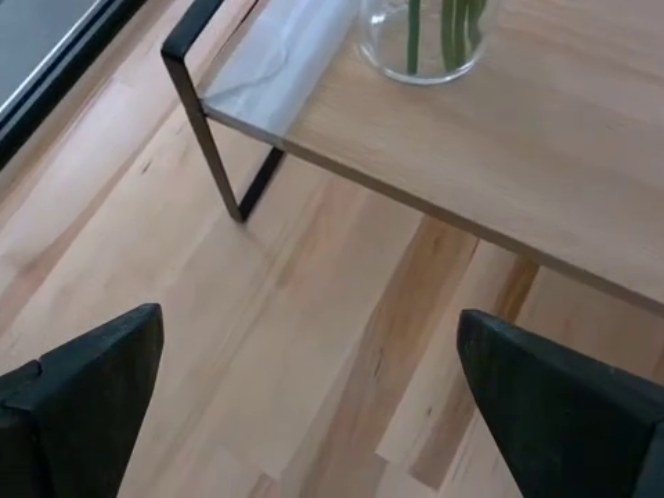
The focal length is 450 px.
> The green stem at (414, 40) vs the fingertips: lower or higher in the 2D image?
Higher.
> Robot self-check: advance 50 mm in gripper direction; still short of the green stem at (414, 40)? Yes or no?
Yes.
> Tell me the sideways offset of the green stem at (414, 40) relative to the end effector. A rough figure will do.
49 mm to the right.
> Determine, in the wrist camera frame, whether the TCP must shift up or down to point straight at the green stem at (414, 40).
Up.
